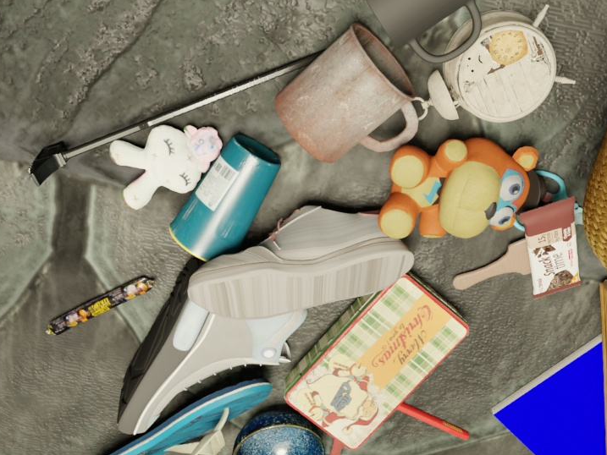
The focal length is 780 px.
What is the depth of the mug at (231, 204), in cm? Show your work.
Opposite edges: (265, 145), (190, 254)
Real size across the line of sight ≈ 13.8 cm
Size in the image = √((265 − 190)² + (254 − 145)²) = 132 px
Distance from the camera = focal length × real size / size in the image = 780 × 13.8 / 132 = 81.5 cm
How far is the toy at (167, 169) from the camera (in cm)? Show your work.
Opposite edges: (115, 163), (216, 130)
Real size across the line of sight ≈ 11.0 cm
Size in the image = √((216 − 115)² + (163 − 130)²) = 106 px
Distance from the camera = focal length × real size / size in the image = 780 × 11.0 / 106 = 80.9 cm
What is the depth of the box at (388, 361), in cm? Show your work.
Opposite edges: (434, 292), (317, 426)
Real size across the line of sight ≈ 20.3 cm
Size in the image = √((434 − 317)² + (426 − 292)²) = 178 px
Distance from the camera = focal length × real size / size in the image = 780 × 20.3 / 178 = 89.0 cm
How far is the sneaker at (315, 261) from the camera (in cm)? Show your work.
Opposite edges: (188, 295), (406, 246)
Real size across the line of sight ≈ 23.4 cm
Size in the image = √((406 − 188)² + (295 − 246)²) = 223 px
Distance from the camera = focal length × real size / size in the image = 780 × 23.4 / 223 = 81.8 cm
